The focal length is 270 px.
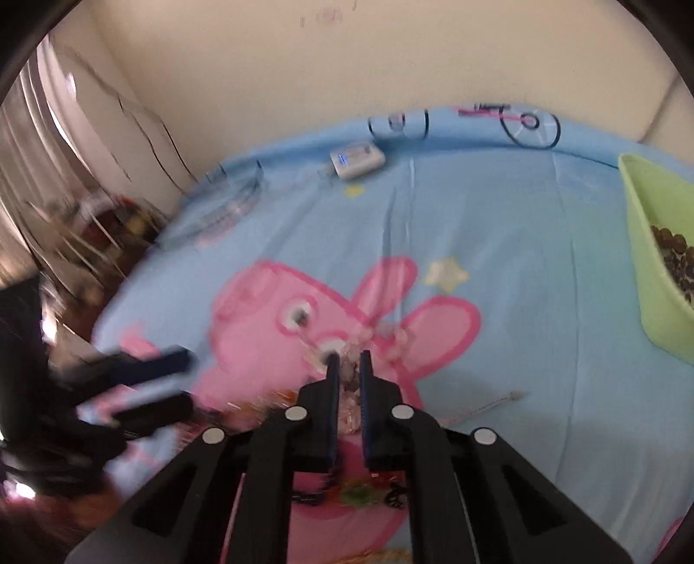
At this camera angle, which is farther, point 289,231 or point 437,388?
point 289,231

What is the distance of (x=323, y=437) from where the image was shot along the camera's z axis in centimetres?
7.1

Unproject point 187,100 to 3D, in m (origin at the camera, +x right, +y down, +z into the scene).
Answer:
(-0.339, -0.408, 0.363)

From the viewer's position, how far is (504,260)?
0.498 ft

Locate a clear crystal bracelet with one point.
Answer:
(347,368)

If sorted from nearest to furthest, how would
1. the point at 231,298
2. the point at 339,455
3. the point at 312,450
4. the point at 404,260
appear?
the point at 312,450
the point at 339,455
the point at 404,260
the point at 231,298

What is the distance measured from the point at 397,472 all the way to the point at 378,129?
0.341 m

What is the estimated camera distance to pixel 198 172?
1.803 ft

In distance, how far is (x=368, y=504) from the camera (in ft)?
0.319

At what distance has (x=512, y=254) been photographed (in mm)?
152

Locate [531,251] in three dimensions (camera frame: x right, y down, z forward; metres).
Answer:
(0.123, -0.030, 0.148)

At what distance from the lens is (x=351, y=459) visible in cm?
11.4

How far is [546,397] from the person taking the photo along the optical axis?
0.317ft

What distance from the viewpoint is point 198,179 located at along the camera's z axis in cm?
55.9

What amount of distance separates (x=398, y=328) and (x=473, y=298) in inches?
1.91

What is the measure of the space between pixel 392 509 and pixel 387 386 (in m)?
0.065

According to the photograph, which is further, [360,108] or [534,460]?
[360,108]

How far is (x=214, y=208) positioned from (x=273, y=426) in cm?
42.6
